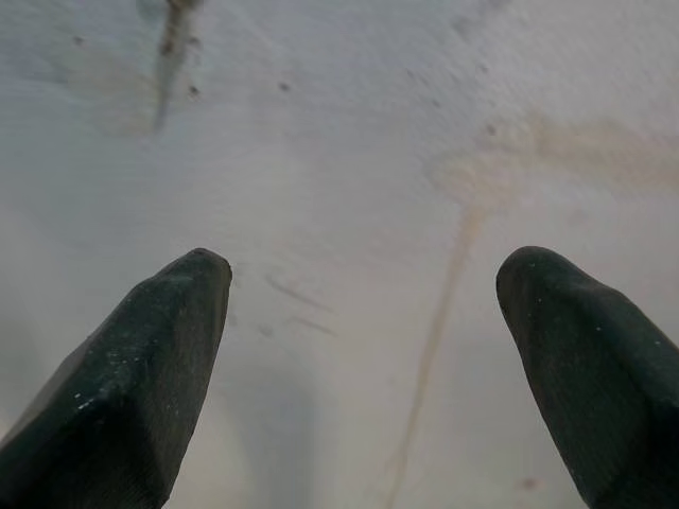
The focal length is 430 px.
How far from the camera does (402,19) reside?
0.21m

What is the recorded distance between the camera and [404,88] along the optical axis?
0.22 meters

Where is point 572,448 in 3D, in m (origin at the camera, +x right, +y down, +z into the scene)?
(0.040, 0.035, 0.073)

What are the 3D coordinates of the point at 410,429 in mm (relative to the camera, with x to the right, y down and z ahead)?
(64, 166, 381)

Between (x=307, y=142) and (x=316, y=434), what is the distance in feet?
0.94

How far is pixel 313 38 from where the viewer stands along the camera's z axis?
21.5cm

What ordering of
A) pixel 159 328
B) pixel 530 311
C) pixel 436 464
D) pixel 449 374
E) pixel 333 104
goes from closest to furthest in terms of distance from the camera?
pixel 159 328 < pixel 530 311 < pixel 333 104 < pixel 449 374 < pixel 436 464

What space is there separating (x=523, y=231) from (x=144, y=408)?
0.805ft

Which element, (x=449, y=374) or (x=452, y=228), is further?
(x=449, y=374)

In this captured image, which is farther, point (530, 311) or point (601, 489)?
point (530, 311)

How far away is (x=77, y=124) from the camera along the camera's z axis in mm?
260

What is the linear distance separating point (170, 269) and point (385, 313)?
238 mm

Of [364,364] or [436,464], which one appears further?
[436,464]

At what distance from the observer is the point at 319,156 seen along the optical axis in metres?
0.25

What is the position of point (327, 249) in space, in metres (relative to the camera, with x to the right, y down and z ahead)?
(-0.007, 0.004, 0.288)

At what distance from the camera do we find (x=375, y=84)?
0.734ft

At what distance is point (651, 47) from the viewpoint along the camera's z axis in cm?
19.9

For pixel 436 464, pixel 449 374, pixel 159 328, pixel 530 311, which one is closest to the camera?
pixel 159 328

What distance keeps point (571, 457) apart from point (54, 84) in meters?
0.30

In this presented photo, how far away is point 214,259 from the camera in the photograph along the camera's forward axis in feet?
0.32

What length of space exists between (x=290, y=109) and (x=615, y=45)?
161 millimetres

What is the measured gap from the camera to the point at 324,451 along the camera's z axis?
16.61 inches

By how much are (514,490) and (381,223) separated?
31.9 cm
